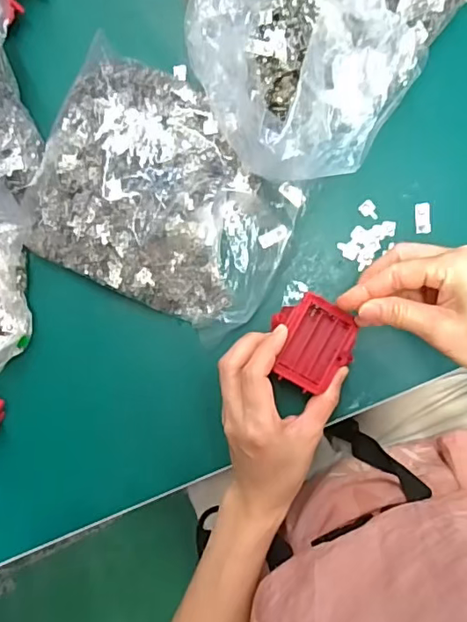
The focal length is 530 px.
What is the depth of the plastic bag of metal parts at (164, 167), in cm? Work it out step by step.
Opposite edges: (48, 135), (287, 249)
True size ≈ 21.1 cm
Size in the image = √((287 - 48)² + (249 - 135)²) = 265 px
Depth = focal length × true size / size in the image = 530 × 21.1 / 265 = 42.2 cm
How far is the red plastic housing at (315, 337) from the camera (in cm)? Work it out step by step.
Opposite edges: (312, 292), (312, 395)
True size ≈ 7.8 cm
Size in the image = 395 - 292 = 103 px
Depth = focal length × true size / size in the image = 530 × 7.8 / 103 = 40.1 cm
